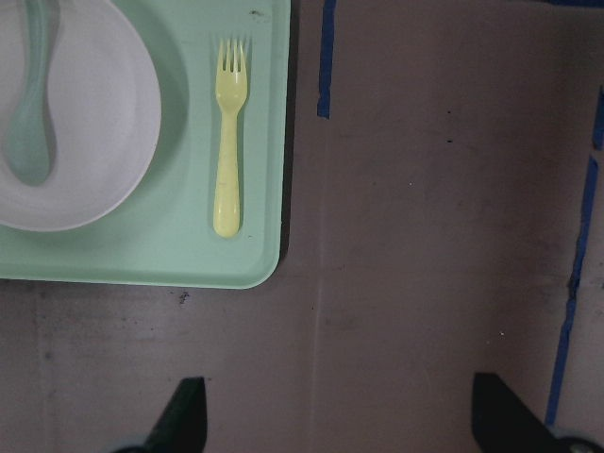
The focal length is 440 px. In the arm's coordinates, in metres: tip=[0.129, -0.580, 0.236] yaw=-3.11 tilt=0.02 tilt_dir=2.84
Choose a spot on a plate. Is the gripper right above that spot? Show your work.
Plate: pixel (104, 87)
Where the gripper would land: (313, 262)
Gap right in the image: about -0.166 m
Gap up in the image: about 0.149 m
Image right, in the arm's axes = (cos(yaw), sin(yaw)) = (cos(-3.11), sin(-3.11)) = (-1.000, -0.032)
Image up, in the arm's axes = (-sin(yaw), cos(yaw)) = (0.032, -1.000)
Move = gap right * image right + gap up * image up = -0.166 * (-1.000, -0.032) + 0.149 * (0.032, -1.000) = (0.171, -0.144) m
Goal = tip + move = (0.129, -0.580) + (0.171, -0.144) = (0.300, -0.724) m
Length of the move = sqrt(0.171^2 + (-0.144)^2) = 0.224 m
Lined up (within 0.02 m)? 0.224 >= 0.02, so no
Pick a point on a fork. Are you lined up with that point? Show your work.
Fork: pixel (231, 73)
Where the gripper would land: (313, 262)
Gap right in the image: about -0.064 m
Gap up in the image: about 0.158 m
Image right, in the arm's axes = (cos(yaw), sin(yaw)) = (cos(-3.11), sin(-3.11)) = (-1.000, -0.032)
Image up, in the arm's axes = (-sin(yaw), cos(yaw)) = (0.032, -1.000)
Move = gap right * image right + gap up * image up = -0.064 * (-1.000, -0.032) + 0.158 * (0.032, -1.000) = (0.069, -0.156) m
Goal = tip + move = (0.129, -0.580) + (0.069, -0.156) = (0.198, -0.736) m
Length of the move = sqrt(0.069^2 + (-0.156)^2) = 0.171 m
Lined up (within 0.02 m)? 0.171 >= 0.02, so no
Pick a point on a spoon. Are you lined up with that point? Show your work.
Spoon: pixel (25, 145)
Where the gripper would land: (313, 262)
Gap right in the image: about -0.235 m
Gap up in the image: about 0.104 m
Image right, in the arm's axes = (cos(yaw), sin(yaw)) = (cos(-3.11), sin(-3.11)) = (-1.000, -0.032)
Image up, in the arm's axes = (-sin(yaw), cos(yaw)) = (0.032, -1.000)
Move = gap right * image right + gap up * image up = -0.235 * (-1.000, -0.032) + 0.104 * (0.032, -1.000) = (0.238, -0.096) m
Goal = tip + move = (0.129, -0.580) + (0.238, -0.096) = (0.367, -0.676) m
Length of the move = sqrt(0.238^2 + (-0.096)^2) = 0.257 m
Lined up (within 0.02 m)? 0.257 >= 0.02, so no
